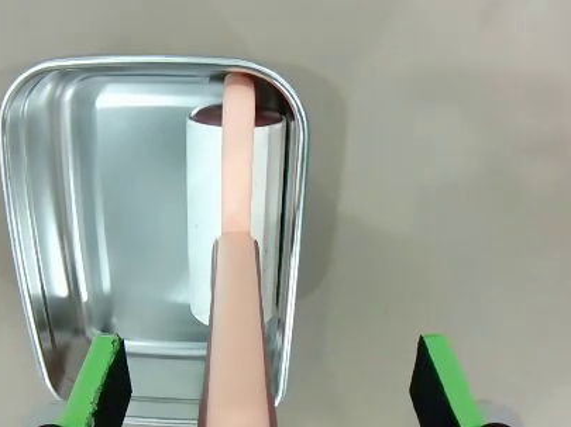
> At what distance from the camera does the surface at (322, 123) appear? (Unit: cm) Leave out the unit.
25.6
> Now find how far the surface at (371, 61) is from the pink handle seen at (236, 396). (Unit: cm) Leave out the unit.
18.2
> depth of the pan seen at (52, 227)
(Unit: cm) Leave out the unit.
24.2
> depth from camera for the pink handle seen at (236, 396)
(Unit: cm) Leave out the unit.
12.1
